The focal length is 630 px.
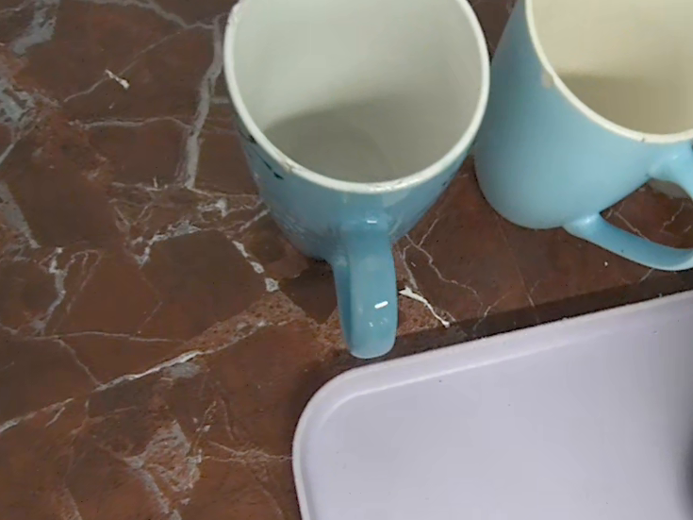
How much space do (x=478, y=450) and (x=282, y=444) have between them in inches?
3.35

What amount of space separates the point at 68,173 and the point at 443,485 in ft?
0.677

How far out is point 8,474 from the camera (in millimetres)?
256

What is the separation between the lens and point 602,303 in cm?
29.9

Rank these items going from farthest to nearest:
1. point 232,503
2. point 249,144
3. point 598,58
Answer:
point 598,58 > point 232,503 > point 249,144

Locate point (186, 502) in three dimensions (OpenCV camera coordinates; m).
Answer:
(-0.064, 0.093, 0.256)

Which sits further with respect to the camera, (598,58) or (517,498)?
(598,58)

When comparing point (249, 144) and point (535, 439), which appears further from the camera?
point (535, 439)

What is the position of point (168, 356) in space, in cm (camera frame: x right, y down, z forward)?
(-7.3, 4.0, 27.5)

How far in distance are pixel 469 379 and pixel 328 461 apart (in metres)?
0.071

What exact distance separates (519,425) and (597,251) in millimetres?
93

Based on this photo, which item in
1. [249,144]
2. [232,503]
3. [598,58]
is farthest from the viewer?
[598,58]

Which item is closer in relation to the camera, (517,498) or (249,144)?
(249,144)

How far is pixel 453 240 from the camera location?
302mm

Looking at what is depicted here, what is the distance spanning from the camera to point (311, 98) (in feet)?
0.904

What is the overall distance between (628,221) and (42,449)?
28.4 cm

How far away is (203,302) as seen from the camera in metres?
0.283

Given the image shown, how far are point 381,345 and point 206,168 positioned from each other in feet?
0.451

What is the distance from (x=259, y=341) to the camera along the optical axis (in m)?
0.280

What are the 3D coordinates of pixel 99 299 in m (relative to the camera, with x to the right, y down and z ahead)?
(-0.102, 0.018, 0.281)

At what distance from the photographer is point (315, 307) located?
287mm

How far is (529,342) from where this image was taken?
0.927ft

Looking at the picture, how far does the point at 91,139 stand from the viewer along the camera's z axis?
11.94 inches
